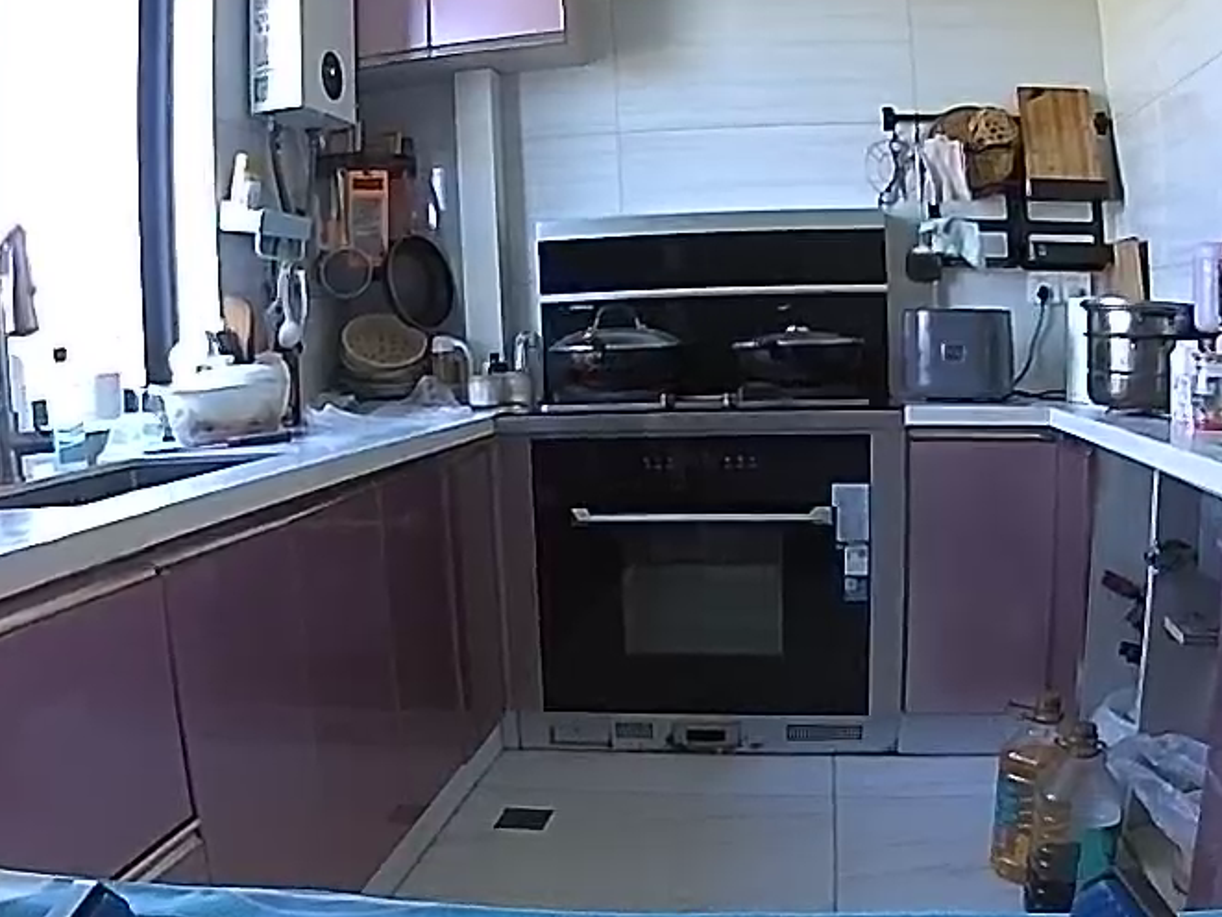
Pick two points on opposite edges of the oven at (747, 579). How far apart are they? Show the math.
Actual span: about 87.5 cm
Edge pixels: (509, 579), (901, 579)
Apparent span = 901 - 509 = 392 px
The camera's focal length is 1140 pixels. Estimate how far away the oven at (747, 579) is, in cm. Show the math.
Distance = focal length * actual span / apparent span = 1140 * 87.5 / 392 = 254.5 cm
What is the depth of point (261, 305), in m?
2.465
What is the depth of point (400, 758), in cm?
201.4
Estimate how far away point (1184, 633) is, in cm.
161.0
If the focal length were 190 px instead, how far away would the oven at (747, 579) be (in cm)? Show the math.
Distance = focal length * actual span / apparent span = 190 * 87.5 / 392 = 42.4 cm
